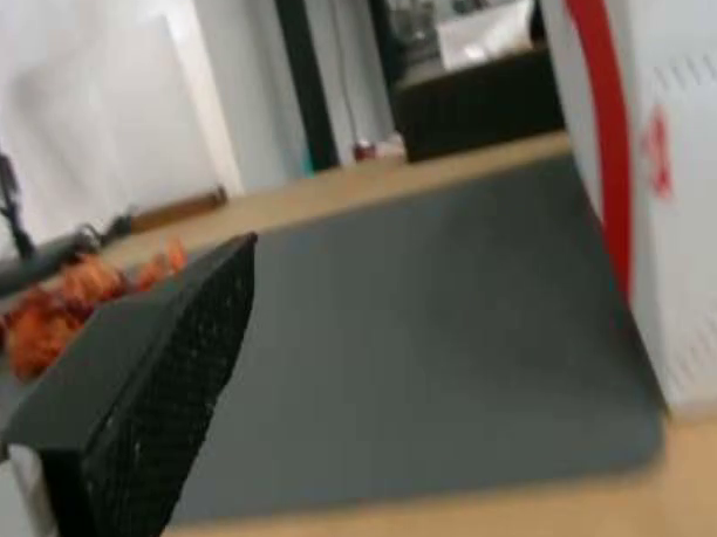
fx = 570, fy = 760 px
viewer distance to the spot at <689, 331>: 0.189 meters.
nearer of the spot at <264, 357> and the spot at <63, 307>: The spot at <264, 357>.
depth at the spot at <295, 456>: 0.275 meters.
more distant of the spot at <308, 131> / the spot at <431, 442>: The spot at <308, 131>.
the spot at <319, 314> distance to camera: 0.409 meters.
